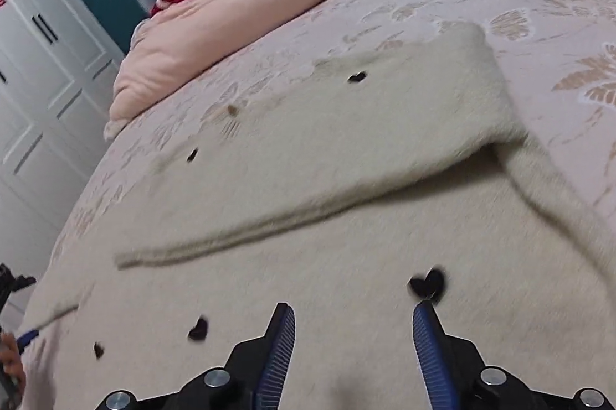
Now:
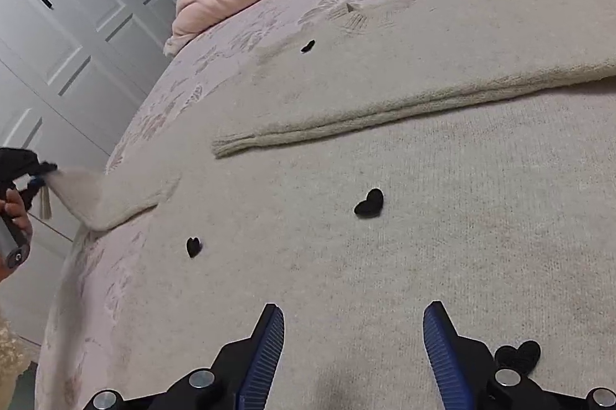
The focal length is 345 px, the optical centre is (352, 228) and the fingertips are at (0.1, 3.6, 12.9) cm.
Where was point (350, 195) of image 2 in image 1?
[189, 320]
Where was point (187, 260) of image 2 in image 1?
[94, 361]
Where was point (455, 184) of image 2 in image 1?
[255, 316]
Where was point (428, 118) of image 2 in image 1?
[252, 244]
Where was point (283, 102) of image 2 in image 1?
[162, 220]
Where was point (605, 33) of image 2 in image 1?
[434, 122]
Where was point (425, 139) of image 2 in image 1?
[245, 268]
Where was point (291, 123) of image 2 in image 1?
[158, 246]
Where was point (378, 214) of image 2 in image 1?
[203, 339]
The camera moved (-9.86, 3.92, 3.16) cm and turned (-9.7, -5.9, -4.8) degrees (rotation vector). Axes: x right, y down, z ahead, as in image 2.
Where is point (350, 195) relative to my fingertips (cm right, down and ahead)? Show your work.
In image 1: (189, 320)
Lens distortion: too large to triangulate
Depth by eye ~ 21.5 cm
Right of the camera = (x - centre x) * depth / focal length = (350 - 352) * 21.5 / 345 = -0.1 cm
Down from the camera = (y - centre y) * depth / focal length = (195 - 228) * 21.5 / 345 = -2.1 cm
From the fingertips = (right, down, depth) - fingertips = (-0.1, -2.1, 21.5) - (0.1, 3.6, 12.9) = (-0.2, -5.7, 8.6) cm
Would the fingertips close on that exact spot? no
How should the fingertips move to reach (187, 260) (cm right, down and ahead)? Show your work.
In image 1: (94, 361)
Lens distortion: too large to triangulate
Depth by eye ~ 26.5 cm
Right of the camera ~ -13.9 cm
Down from the camera ~ 2.7 cm
From the fingertips = (right, down, depth) - fingertips = (-13.9, 2.7, 26.5) - (0.1, 3.6, 12.9) = (-14.0, -0.9, 13.6) cm
Would the fingertips close on that exact spot? no
